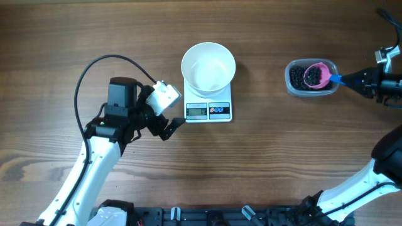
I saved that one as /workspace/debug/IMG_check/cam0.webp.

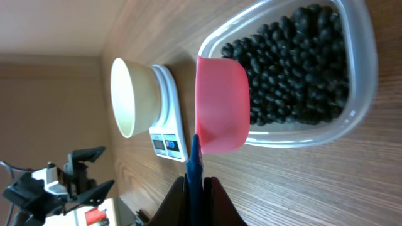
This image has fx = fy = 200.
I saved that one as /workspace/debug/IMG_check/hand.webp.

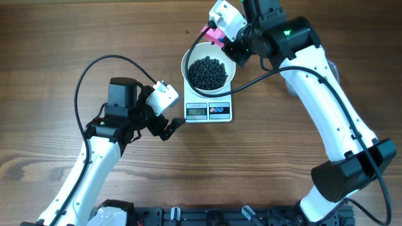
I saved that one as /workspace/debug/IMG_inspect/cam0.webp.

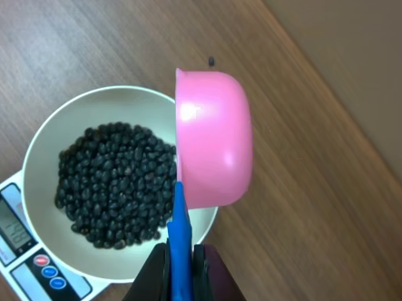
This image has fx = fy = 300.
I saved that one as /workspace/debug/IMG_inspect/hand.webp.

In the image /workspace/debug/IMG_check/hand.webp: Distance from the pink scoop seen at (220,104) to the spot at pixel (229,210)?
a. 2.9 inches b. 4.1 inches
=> a
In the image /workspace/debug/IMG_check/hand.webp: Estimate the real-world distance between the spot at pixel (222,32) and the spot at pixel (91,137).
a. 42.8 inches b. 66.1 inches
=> a
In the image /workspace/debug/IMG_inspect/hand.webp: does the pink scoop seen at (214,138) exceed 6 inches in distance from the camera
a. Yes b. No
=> b
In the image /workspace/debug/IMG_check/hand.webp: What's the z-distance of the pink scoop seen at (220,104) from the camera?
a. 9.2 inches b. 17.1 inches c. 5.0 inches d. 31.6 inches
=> c
